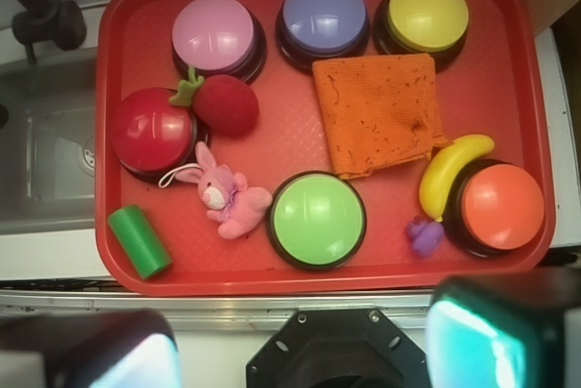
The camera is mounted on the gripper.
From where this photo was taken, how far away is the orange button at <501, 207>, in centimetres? 27.1 centimetres
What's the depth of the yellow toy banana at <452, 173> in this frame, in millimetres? 281 millimetres
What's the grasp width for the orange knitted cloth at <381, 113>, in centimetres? 9.9 centimetres
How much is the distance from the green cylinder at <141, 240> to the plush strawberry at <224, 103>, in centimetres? 13.7 centimetres
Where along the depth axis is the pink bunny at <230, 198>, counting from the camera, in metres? 0.284 metres
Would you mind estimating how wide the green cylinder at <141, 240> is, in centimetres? 2.9 centimetres
